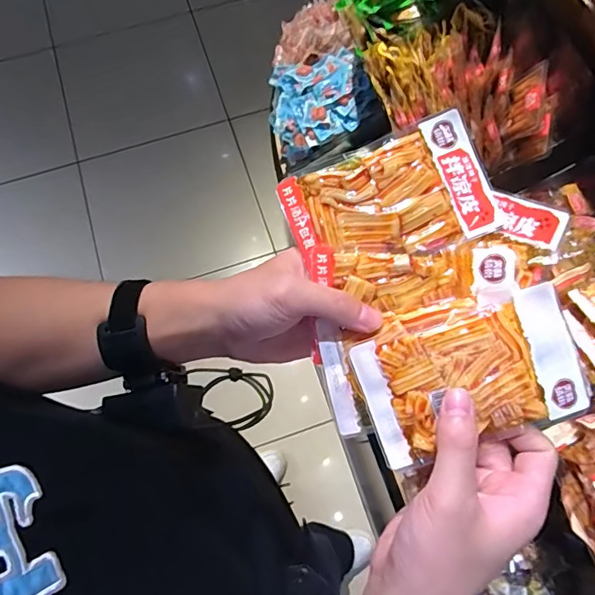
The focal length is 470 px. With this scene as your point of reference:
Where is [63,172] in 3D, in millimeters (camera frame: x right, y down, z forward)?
(-874, -467, 1731)

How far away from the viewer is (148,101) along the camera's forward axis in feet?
6.973

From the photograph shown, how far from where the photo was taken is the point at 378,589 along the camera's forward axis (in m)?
0.269

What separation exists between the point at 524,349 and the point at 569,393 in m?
0.037

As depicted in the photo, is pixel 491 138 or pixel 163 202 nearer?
pixel 491 138

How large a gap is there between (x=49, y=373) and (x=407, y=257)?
0.263 meters

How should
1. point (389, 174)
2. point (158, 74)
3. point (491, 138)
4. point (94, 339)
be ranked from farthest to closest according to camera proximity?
point (158, 74)
point (491, 138)
point (94, 339)
point (389, 174)

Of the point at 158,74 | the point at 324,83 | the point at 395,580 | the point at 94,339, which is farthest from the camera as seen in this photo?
the point at 158,74

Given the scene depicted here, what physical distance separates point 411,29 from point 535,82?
27.9 centimetres

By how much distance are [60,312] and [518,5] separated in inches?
30.54

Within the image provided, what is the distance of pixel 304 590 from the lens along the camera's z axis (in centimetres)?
30.8

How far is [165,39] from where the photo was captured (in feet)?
6.451

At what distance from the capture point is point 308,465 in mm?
1418

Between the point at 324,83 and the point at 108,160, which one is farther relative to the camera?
the point at 108,160

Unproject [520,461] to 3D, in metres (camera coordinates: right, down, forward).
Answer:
(0.133, 0.097, 0.281)

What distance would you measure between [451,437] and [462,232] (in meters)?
0.123

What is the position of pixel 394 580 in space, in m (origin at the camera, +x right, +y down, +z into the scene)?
(0.052, 0.152, 0.257)

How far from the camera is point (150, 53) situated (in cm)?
198.8

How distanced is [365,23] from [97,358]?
0.734 m

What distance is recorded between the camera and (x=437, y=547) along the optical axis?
0.791ft

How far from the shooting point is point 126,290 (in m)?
0.331

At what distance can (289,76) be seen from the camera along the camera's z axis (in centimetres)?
104.0

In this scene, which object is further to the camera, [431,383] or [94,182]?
[94,182]
